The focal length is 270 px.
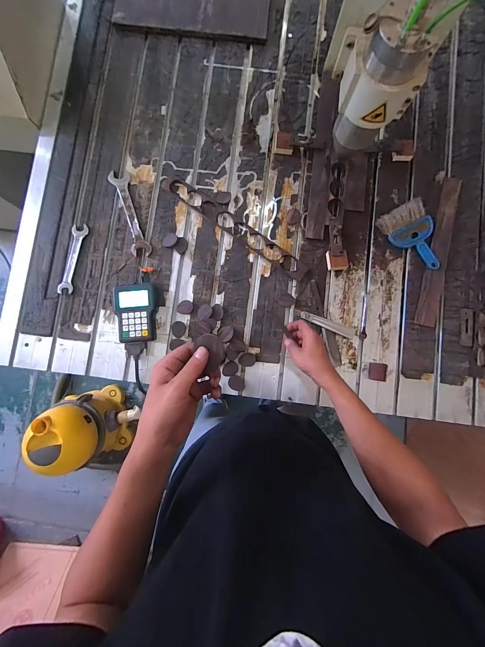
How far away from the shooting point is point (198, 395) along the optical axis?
1.169 ft

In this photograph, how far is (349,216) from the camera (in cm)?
73.5

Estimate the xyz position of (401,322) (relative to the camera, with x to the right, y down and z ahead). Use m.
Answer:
(0.422, -0.003, 0.709)

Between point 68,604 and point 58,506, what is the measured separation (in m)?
1.457

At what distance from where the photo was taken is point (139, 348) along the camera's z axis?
68.2 cm

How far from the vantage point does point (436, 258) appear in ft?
2.309

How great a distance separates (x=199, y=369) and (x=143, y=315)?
42.9cm

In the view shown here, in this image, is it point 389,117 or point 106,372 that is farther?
point 106,372

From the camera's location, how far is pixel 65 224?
72.9cm

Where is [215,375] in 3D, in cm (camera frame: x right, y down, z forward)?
(-3.4, 6.5, 33.5)

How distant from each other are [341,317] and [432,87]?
0.724 metres

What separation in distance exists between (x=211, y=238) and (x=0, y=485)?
169.1cm

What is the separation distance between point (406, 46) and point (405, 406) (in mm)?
720

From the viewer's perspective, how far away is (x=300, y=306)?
0.712 meters

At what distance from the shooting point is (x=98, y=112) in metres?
0.764

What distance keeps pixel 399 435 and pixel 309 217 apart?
1.258 metres

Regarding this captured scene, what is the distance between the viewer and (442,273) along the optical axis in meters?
0.706

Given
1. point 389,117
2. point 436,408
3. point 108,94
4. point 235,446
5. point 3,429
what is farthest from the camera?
point 3,429

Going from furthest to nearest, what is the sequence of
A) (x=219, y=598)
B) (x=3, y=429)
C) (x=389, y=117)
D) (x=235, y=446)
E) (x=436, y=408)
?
(x=3, y=429) → (x=436, y=408) → (x=389, y=117) → (x=235, y=446) → (x=219, y=598)

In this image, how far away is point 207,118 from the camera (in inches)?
30.01

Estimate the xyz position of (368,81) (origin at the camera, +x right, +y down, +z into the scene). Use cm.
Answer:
(23.1, -44.3, 48.9)

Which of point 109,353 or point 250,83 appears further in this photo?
point 250,83

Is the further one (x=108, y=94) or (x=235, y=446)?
(x=108, y=94)
